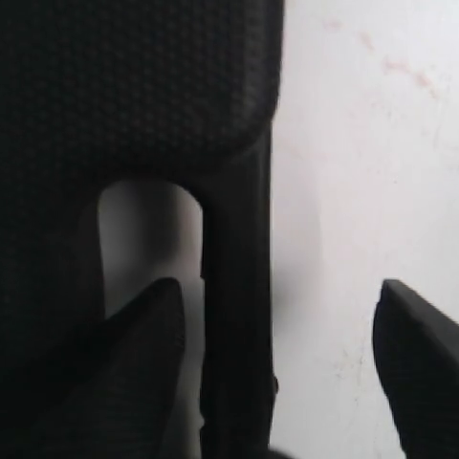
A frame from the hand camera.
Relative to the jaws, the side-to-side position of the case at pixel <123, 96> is 2.6 centimeters to the left.
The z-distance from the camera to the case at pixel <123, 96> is 7.6 centimeters.
